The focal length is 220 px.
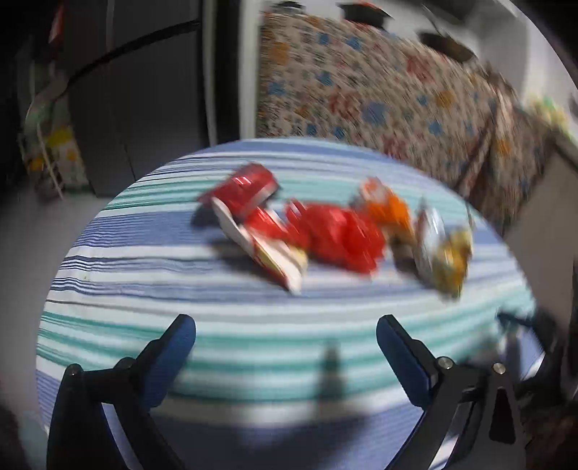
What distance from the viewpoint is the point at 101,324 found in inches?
5.41

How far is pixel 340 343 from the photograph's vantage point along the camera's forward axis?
156 mm

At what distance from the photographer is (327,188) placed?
0.295m

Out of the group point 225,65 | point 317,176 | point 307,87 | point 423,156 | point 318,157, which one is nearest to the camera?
point 317,176

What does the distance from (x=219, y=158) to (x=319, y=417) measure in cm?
36.6

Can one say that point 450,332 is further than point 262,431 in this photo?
Yes

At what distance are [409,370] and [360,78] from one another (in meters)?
0.833

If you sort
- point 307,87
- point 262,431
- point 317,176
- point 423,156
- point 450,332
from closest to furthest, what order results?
point 262,431
point 450,332
point 317,176
point 307,87
point 423,156

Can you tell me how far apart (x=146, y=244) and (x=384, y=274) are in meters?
0.245

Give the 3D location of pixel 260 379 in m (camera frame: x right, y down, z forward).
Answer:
(-0.018, 0.089, 0.134)

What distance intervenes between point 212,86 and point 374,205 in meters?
0.739

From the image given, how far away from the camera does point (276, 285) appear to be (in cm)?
18.6

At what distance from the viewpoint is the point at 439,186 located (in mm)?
365

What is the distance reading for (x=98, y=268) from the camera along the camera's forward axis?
0.173 m

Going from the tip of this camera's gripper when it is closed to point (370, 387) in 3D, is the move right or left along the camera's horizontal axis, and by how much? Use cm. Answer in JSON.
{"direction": "right", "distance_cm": 6.3}

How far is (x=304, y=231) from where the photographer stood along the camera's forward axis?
0.185m

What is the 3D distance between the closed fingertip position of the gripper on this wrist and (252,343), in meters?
0.046

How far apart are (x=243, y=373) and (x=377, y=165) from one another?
395 millimetres

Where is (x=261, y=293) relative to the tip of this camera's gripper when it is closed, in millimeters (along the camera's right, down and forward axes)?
(-20, 1, 49)

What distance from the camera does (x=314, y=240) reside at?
0.603 feet

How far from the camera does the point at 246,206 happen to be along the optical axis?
18.9 cm

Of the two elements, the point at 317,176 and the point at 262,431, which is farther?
the point at 317,176

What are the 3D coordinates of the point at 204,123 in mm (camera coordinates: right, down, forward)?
(-310, -483, 707)

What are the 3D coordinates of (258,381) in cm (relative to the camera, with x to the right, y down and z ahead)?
(-1.9, 9.1, 13.3)

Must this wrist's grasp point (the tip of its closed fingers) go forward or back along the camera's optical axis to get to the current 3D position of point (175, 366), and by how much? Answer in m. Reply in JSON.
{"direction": "back", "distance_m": 0.048}

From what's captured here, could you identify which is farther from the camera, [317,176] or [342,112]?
[342,112]

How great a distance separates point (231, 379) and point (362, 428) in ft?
0.331
